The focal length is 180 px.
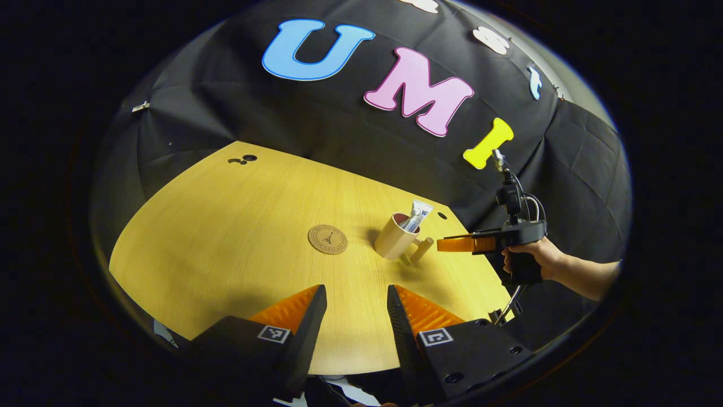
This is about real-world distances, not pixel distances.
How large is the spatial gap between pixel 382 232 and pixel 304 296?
11.83 inches

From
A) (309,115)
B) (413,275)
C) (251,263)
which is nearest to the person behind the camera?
(251,263)

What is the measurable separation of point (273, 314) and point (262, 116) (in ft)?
2.245

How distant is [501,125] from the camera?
537 mm

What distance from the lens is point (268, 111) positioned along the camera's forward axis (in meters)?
0.491

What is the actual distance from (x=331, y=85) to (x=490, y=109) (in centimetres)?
63.3

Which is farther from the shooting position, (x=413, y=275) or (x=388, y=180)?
(x=388, y=180)

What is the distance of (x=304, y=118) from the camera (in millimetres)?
540

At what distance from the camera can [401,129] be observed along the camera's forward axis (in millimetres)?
592

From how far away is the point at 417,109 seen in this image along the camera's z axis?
529 mm

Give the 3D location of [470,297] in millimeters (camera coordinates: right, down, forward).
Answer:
(307, 286, 388)

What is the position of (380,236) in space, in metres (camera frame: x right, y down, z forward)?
(0.042, 0.074, 0.408)

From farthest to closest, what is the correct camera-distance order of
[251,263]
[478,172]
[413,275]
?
1. [478,172]
2. [413,275]
3. [251,263]

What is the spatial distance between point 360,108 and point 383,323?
667mm

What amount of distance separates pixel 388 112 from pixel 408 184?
1.228 feet

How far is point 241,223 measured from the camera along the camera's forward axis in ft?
1.001

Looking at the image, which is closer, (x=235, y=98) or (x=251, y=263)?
(x=251, y=263)

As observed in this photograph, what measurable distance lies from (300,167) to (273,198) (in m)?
0.237

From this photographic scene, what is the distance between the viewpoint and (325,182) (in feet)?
1.942

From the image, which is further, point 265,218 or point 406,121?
point 406,121

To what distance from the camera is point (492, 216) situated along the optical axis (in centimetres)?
86.5

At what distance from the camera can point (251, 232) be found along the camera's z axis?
0.990 ft

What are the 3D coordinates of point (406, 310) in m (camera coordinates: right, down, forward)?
(0.030, 0.077, 0.100)
